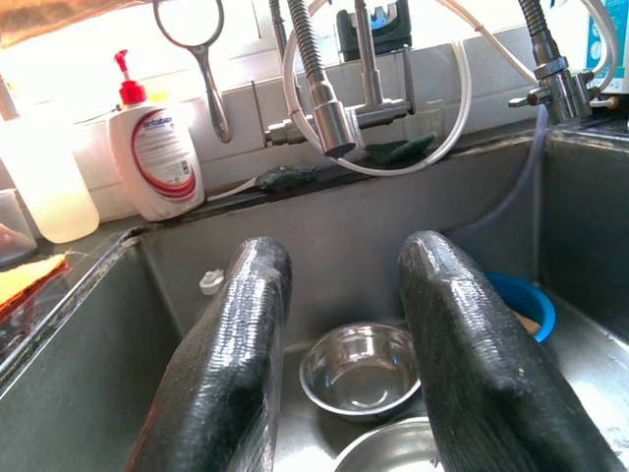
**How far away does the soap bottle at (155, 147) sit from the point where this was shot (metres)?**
~0.452 metres

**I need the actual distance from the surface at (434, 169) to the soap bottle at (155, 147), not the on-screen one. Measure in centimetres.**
~33.2 centimetres

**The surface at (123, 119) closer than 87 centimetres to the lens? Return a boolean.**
true

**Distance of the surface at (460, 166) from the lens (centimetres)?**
~48.7 centimetres

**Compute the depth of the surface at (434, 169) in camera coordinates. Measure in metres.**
~0.485 metres

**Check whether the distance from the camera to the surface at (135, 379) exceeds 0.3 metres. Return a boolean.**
true

